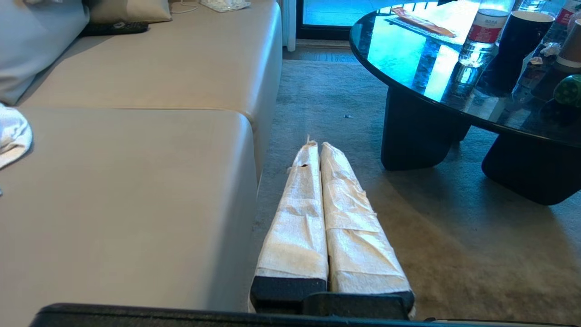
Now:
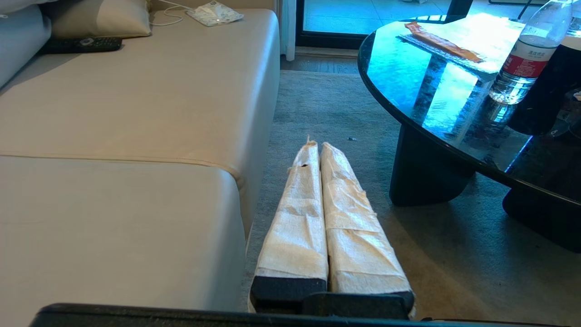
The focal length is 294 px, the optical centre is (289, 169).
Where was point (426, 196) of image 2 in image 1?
[413, 160]
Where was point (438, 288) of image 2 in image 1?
[422, 233]
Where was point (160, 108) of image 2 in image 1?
[185, 73]
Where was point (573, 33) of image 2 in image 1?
[526, 8]
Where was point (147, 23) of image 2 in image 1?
[168, 10]
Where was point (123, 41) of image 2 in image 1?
[149, 25]
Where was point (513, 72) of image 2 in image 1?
[474, 39]
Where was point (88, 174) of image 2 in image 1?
[136, 116]
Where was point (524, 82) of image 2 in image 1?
[482, 47]
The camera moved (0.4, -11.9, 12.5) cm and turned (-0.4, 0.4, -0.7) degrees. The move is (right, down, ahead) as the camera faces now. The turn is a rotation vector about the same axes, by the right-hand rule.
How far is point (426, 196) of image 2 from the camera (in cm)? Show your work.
Match in image 1: (413, 160)
Lens distortion: small
Without the rotation = (413, 160) rotated by (0.4, -0.4, 0.7) degrees = (411, 159)
Shift in y = 159 - 196 = -37 px
Pixels from centre = 159 - 169 = -10 px
Depth = (focal length · move down - pixels from centre · move ahead) / shift = (294 · (-11.9) - (-10) · 12.5) / (-37) = (-3498.6 - (-125)) / (-37) = -3373.6 / (-37) = 91.2 cm
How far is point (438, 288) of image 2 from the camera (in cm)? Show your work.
Match in image 1: (422, 233)
Lens distortion: small
Without the rotation = (422, 233) rotated by (0.4, -0.4, 0.7) degrees = (419, 232)
Shift in y = 232 - 288 = -56 px
Pixels from centre = 232 - 169 = 63 px
Depth = (focal length · move down - pixels from centre · move ahead) / shift = (294 · (-11.9) - 63 · 12.5) / (-56) = (-3498.6 - 787.5) / (-56) = -4286.1 / (-56) = 76.5 cm
